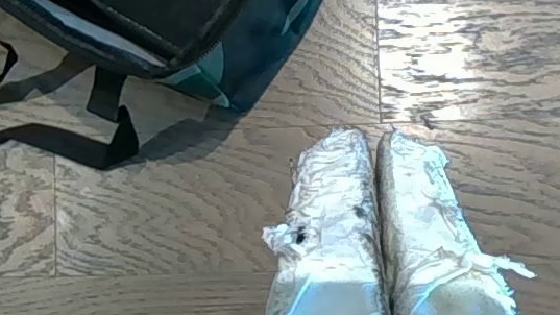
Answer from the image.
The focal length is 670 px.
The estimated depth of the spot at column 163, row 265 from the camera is 0.618 metres.
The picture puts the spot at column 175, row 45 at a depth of 0.491 metres.
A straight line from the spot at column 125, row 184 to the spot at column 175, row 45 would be 0.186 metres long.
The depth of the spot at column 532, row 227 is 0.582 metres.
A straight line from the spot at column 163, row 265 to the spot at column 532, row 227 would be 0.331 metres long.
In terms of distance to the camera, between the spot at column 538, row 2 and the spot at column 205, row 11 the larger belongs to the spot at column 538, row 2.
